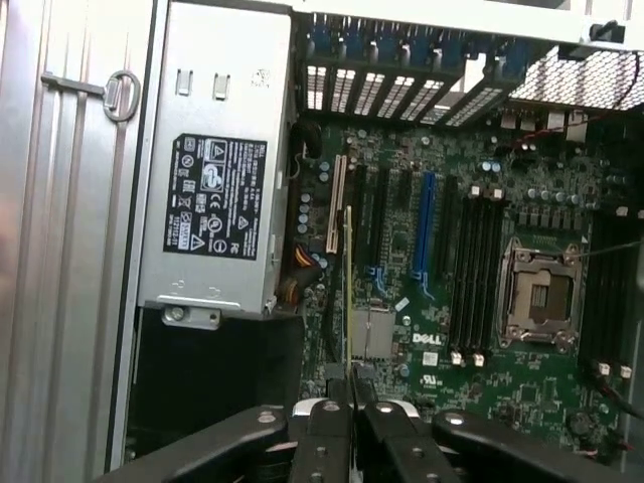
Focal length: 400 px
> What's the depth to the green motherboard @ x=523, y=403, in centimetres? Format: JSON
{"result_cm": 36.4}
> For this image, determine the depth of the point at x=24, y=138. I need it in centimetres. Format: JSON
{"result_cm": 36.3}
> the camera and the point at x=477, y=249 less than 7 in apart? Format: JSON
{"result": false}
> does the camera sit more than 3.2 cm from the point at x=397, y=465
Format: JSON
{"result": true}
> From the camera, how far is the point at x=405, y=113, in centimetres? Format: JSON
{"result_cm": 33.4}
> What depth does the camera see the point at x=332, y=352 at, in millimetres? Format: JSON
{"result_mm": 359}
